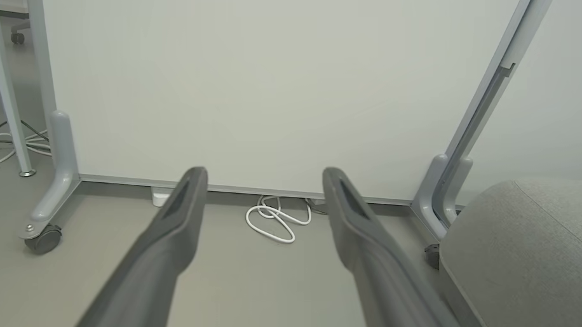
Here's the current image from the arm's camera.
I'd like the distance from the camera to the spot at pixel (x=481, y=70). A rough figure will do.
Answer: 0.73 meters.
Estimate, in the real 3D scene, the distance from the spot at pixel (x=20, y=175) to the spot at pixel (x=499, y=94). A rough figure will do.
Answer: 1.27 meters.
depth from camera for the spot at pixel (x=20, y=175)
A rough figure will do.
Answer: 0.79 meters.
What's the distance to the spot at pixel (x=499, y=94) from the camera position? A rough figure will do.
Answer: 0.77 meters.
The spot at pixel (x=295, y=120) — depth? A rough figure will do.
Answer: 0.74 meters.
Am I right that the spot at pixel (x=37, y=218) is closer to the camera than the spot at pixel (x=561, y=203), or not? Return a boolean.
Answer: False
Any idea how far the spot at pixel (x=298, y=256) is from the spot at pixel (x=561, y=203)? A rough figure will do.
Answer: 0.51 meters.
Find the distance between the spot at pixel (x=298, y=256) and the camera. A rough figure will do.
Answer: 0.76 meters.
